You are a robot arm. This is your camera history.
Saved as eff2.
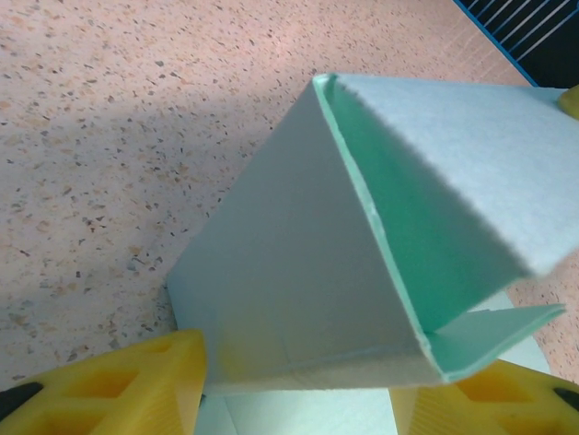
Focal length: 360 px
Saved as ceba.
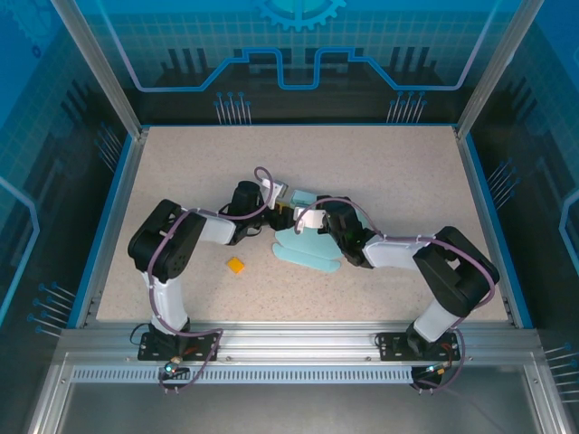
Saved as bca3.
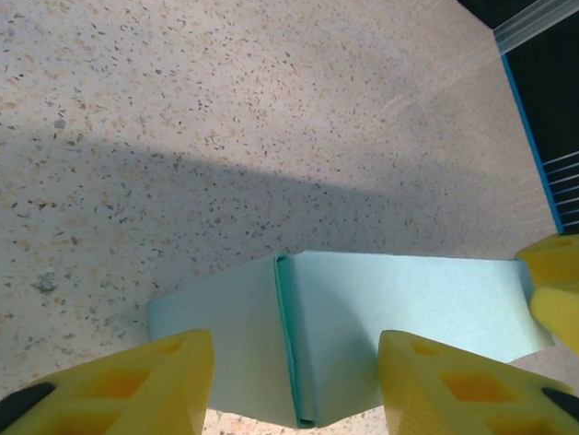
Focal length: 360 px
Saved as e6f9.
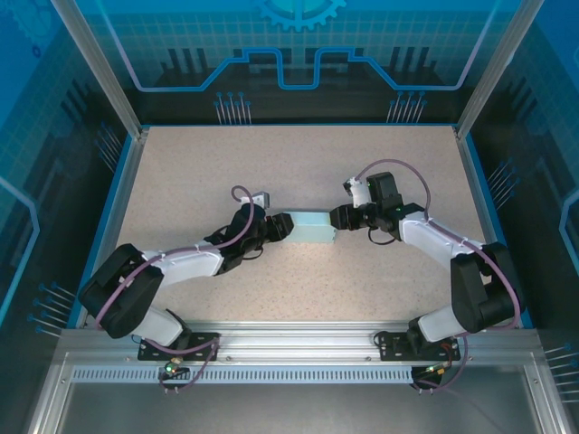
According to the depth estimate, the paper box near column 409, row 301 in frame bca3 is 11.1 cm from the camera.
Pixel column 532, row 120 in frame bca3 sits 63.9 cm from the camera.
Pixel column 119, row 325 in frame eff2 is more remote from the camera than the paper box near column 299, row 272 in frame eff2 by 6.0 cm.
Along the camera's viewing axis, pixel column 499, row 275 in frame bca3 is 15.2 cm out.
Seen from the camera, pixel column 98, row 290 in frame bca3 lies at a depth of 15.2 cm.
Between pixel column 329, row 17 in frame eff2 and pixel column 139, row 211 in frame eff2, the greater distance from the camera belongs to pixel column 329, row 17 in frame eff2.
